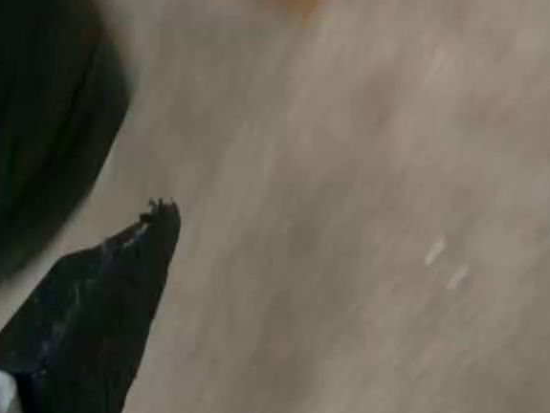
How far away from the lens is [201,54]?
58.4cm

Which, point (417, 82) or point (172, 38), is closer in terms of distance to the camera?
point (417, 82)

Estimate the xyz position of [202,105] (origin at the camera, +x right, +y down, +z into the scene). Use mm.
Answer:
(-81, -87, 554)

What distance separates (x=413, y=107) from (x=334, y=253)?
156mm

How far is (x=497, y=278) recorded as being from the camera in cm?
41.0

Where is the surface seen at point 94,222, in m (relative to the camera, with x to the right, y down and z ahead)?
(-0.191, 0.013, 0.526)

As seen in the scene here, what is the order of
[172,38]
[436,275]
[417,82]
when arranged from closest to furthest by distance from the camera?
[436,275]
[417,82]
[172,38]

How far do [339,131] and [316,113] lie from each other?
33mm

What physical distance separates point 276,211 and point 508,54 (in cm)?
29.3

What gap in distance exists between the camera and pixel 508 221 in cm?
42.8

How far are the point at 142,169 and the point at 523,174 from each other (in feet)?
1.339

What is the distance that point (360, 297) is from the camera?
432mm

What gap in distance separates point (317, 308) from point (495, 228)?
18.3 centimetres

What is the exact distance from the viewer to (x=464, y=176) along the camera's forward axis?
1.494 feet

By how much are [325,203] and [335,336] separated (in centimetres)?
10.7

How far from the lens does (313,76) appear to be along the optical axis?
1.768 ft

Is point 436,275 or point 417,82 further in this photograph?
point 417,82

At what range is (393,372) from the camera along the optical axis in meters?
0.401

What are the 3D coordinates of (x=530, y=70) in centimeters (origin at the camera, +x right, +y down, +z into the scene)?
(28.4, -11.4, 48.5)

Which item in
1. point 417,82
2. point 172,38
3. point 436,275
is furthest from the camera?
point 172,38

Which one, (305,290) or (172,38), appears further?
(172,38)

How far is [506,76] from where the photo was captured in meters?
0.489

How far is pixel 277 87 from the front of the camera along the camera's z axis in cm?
54.3
